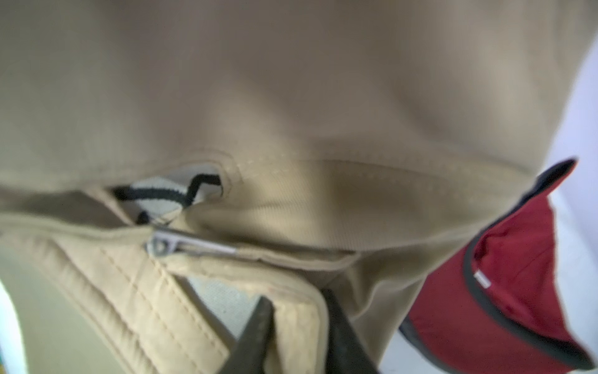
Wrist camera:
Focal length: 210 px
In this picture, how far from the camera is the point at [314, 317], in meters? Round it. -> Around 0.06 m.
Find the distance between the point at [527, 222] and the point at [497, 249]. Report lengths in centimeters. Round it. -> The distance is about 5 cm.
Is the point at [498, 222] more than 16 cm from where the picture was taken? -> yes
